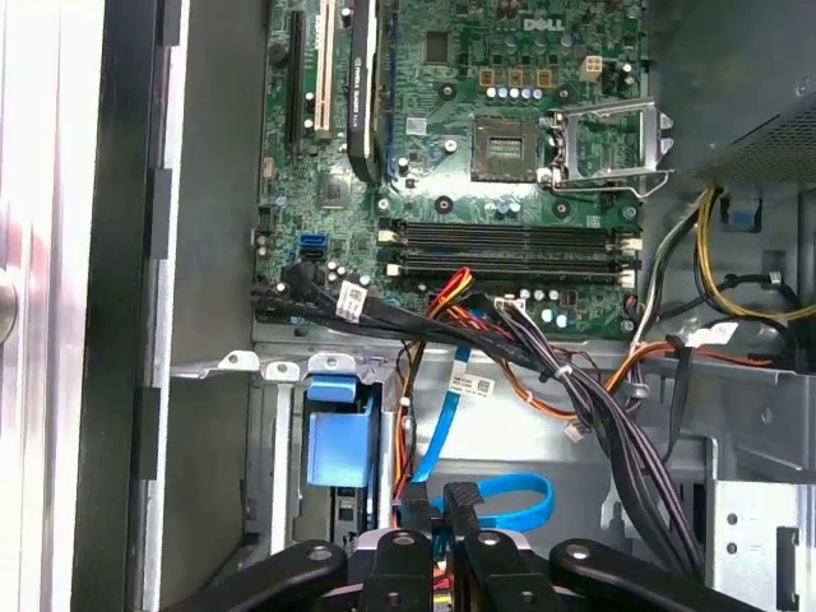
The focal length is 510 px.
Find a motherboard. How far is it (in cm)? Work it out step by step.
Location: (446, 134)
Opposite edges: (263, 145), (648, 172)
Span in the image = √((648 - 263)² + (172 - 145)²) = 386 px
True span ≈ 24.2 cm
Distance = focal length · true span / span in the image = 510 · 24.2 / 386 = 32.0 cm
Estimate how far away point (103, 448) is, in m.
0.169
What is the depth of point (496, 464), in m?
0.337
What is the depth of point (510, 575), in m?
0.097
